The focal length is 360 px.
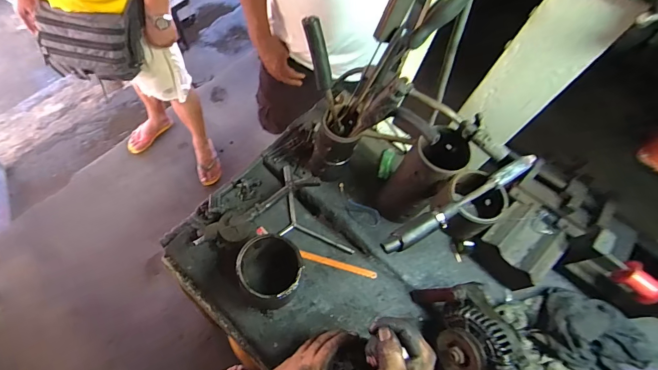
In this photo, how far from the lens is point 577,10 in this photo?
59.5 centimetres

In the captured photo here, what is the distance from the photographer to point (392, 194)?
2.224 ft

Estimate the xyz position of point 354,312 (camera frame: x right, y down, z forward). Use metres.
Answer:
(0.046, 0.245, 0.705)

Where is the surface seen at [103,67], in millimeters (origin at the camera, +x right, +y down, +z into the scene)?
(-679, -351, 1029)

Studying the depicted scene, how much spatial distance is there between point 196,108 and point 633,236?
4.956ft

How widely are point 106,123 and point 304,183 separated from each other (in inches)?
69.34

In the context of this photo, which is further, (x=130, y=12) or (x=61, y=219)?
(x=61, y=219)

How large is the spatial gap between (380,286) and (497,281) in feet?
0.750

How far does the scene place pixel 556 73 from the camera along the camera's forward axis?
0.702 m

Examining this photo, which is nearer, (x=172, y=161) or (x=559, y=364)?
(x=559, y=364)

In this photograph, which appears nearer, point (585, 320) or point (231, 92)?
point (585, 320)

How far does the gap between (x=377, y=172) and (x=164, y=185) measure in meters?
1.184

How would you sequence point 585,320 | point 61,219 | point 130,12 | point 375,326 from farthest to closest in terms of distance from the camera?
1. point 61,219
2. point 130,12
3. point 585,320
4. point 375,326

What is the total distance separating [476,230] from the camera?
588mm

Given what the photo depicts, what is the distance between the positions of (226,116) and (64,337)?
121.5 cm

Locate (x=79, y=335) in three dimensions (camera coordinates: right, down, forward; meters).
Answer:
(-0.951, 0.576, 1.293)

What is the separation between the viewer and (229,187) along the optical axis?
75.6 centimetres

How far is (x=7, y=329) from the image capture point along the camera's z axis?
4.049 feet

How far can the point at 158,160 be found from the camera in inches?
66.50

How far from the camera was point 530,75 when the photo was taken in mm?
727

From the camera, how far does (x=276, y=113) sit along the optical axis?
1.333 m

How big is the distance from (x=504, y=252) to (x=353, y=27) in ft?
1.913

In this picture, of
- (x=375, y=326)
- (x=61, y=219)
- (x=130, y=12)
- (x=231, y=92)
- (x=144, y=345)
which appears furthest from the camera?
(x=231, y=92)
